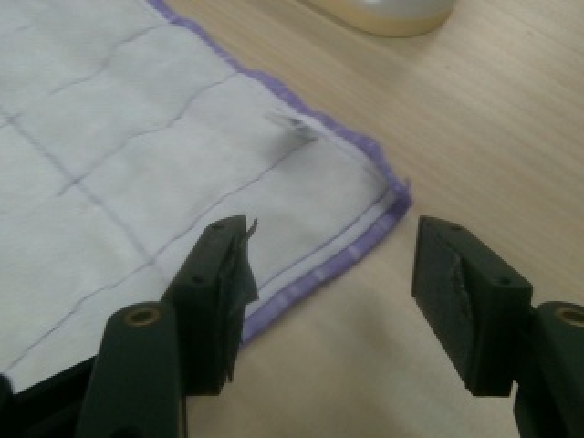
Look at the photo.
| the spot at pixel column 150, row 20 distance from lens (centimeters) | 18.6 |
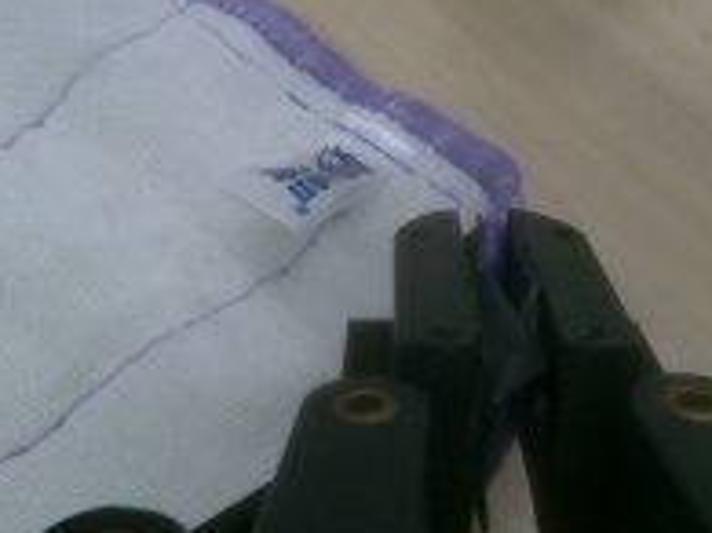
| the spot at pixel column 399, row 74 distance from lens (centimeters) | 13.3 |
